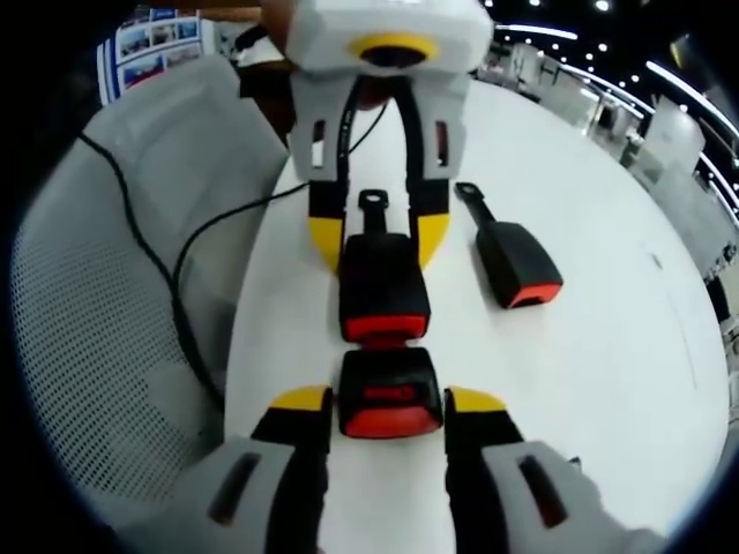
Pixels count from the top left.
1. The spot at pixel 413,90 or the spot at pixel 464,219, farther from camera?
the spot at pixel 464,219
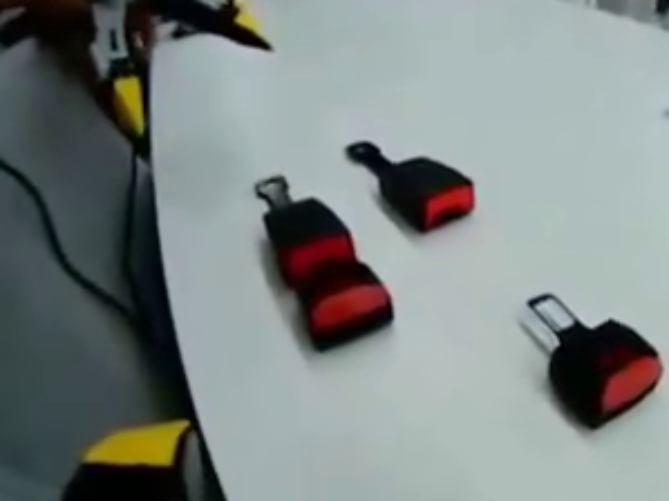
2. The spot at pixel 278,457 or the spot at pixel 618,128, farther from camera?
the spot at pixel 618,128
